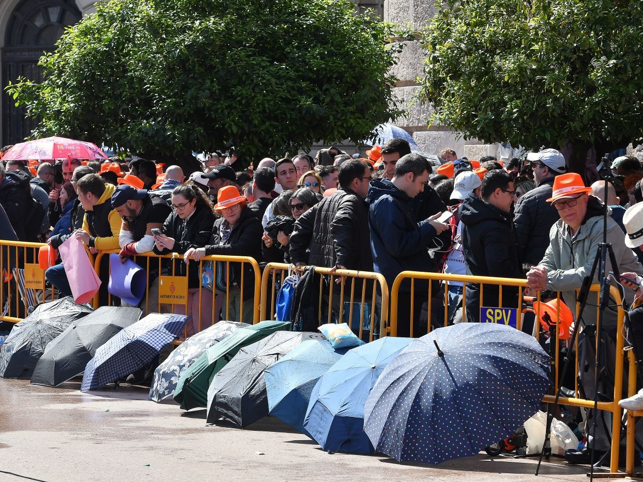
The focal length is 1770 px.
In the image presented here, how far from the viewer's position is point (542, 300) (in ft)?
39.1

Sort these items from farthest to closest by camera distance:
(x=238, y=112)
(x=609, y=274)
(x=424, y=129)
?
(x=424, y=129)
(x=238, y=112)
(x=609, y=274)

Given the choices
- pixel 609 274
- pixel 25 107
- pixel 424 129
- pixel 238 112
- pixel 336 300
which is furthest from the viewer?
pixel 25 107

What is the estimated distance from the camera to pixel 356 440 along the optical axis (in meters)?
11.0

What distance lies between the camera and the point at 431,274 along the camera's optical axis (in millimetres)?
12015

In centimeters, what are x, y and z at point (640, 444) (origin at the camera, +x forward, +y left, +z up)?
(1065, -192, -122)

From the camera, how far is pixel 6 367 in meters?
15.6

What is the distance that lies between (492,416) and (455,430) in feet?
0.74

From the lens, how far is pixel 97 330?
14.8 meters

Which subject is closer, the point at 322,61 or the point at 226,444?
the point at 226,444

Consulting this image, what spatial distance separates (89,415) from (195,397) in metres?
0.79

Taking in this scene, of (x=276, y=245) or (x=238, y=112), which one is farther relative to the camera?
(x=238, y=112)

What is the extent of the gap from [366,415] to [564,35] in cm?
900

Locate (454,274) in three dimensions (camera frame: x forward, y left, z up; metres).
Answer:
(12.54, -0.94, -0.24)

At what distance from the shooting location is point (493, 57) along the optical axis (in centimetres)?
1963

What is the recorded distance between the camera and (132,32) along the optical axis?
24.6 metres

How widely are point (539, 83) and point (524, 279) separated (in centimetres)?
710

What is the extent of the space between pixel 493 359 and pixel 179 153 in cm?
1446

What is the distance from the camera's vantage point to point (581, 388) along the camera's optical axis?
1088 cm

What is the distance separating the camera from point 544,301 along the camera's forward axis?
38.8ft

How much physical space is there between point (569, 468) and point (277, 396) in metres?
2.04

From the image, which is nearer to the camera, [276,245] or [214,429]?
[214,429]

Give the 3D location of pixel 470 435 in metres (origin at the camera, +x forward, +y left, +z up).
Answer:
(9.94, -0.84, -1.09)
